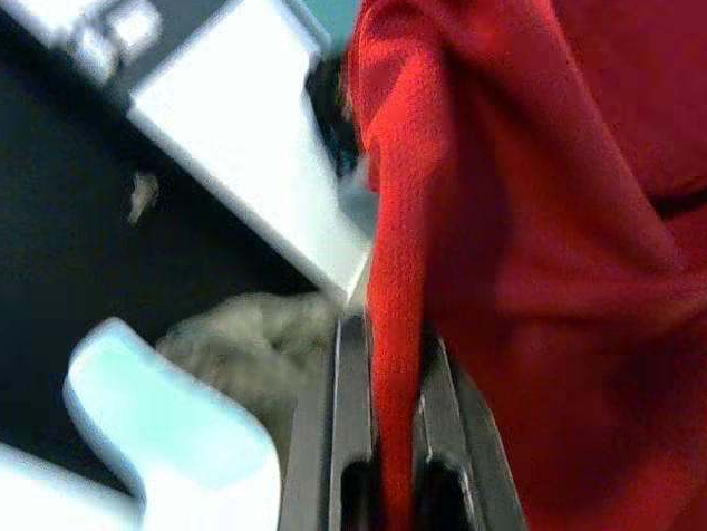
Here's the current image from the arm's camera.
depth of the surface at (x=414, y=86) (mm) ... 84
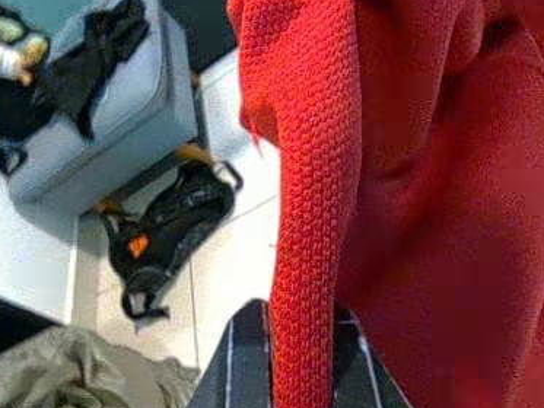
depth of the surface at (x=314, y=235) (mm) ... 77
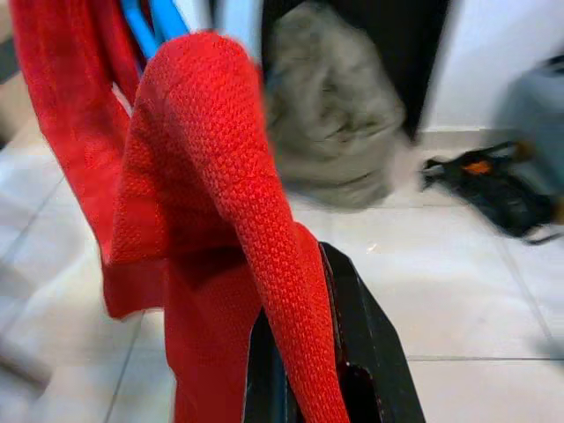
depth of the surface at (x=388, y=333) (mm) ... 70
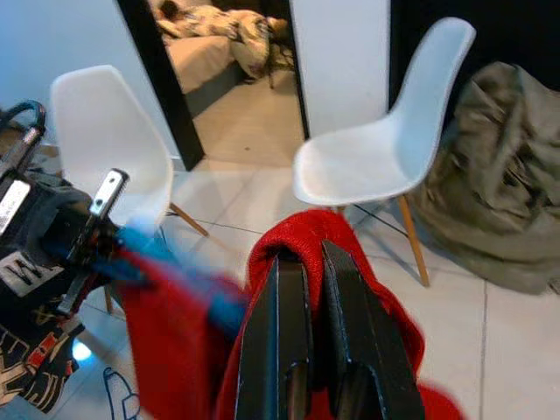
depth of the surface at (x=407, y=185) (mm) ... 884
